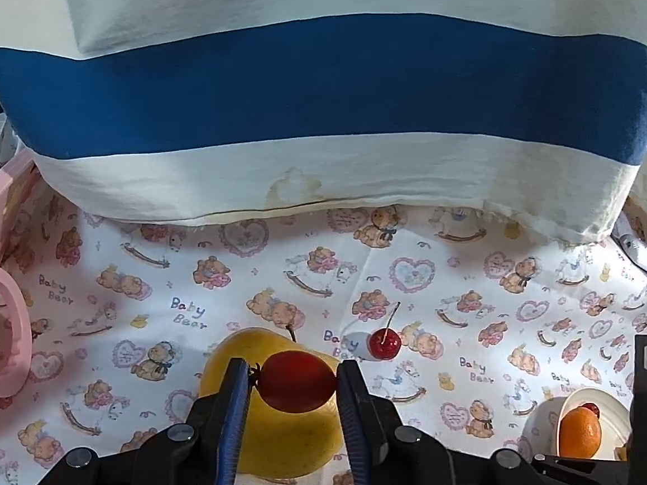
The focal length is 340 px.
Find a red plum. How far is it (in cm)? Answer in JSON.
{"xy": [298, 380], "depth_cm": 11.4}
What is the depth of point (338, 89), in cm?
14.7
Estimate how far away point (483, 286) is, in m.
0.25
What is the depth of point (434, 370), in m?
0.27
